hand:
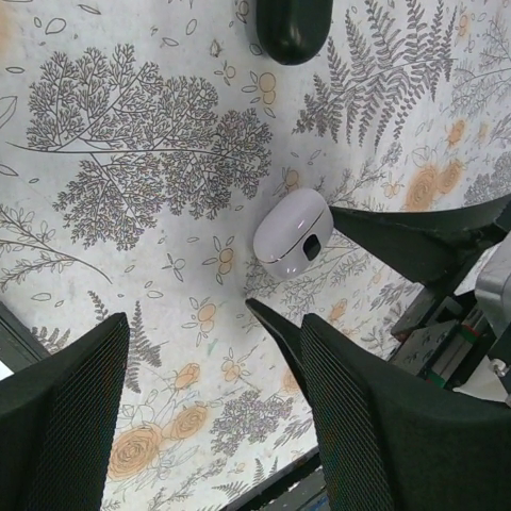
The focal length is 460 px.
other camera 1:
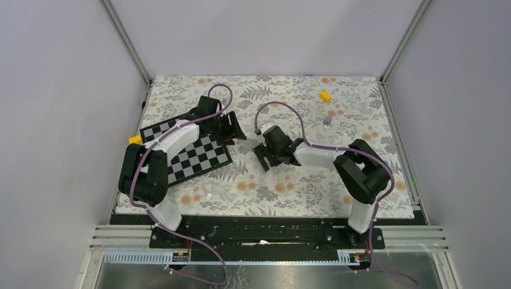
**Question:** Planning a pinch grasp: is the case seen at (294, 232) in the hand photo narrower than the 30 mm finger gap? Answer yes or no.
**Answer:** no

